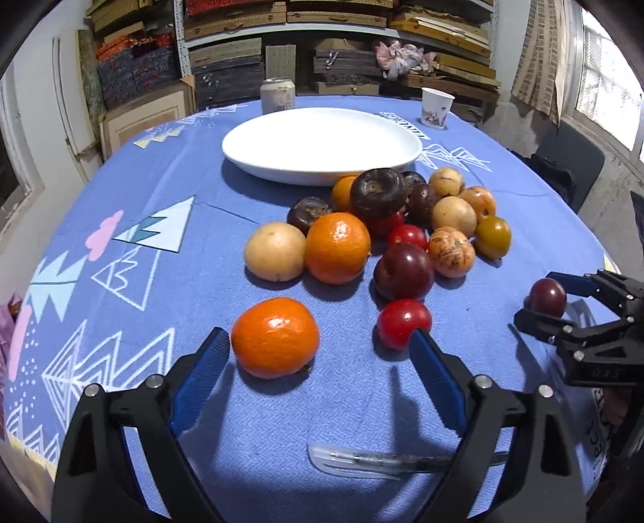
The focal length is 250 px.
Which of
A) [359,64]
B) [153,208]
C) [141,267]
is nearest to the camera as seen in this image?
[141,267]

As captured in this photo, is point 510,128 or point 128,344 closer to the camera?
point 128,344

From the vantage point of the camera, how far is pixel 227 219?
222mm

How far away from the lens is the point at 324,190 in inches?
9.82

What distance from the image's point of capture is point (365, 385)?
12.8cm

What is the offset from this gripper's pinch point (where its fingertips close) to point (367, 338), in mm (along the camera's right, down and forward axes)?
(31, 11, 16)

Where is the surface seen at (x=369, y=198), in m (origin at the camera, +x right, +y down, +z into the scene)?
(0.036, -0.048, 0.170)

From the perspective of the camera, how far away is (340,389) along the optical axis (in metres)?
0.127

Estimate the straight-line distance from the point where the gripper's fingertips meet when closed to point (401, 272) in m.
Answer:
0.059

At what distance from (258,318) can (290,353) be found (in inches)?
0.86

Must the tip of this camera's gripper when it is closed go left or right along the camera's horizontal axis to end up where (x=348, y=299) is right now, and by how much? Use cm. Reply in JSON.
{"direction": "right", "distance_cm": 2.1}

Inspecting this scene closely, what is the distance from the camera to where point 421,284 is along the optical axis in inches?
5.57

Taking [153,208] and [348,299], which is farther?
[153,208]

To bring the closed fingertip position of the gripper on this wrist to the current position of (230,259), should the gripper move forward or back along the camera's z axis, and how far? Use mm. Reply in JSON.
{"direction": "forward", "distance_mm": 59}

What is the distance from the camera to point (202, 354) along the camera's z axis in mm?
84

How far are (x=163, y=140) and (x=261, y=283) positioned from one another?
0.471 m

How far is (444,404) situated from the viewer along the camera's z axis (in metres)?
0.069

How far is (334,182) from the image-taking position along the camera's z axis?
0.718 feet

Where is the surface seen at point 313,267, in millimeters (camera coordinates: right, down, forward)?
(-3, 1, 156)

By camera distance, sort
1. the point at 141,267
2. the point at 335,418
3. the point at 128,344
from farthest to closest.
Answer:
the point at 141,267
the point at 128,344
the point at 335,418

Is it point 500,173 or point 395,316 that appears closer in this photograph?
point 395,316

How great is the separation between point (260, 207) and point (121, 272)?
15.3 cm

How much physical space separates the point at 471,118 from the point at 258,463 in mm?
1867

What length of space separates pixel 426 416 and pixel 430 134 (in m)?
0.473

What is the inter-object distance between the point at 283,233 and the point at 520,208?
1.034 feet

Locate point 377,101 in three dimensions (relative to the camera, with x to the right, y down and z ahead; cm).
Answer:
(16.1, -44.6, 55.0)

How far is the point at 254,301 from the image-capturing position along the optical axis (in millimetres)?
166
